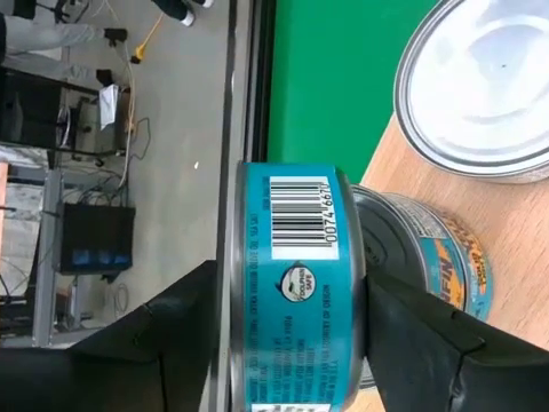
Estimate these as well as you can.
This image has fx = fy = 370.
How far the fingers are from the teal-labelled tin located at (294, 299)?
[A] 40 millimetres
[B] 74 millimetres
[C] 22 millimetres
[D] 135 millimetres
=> [C] 22 millimetres
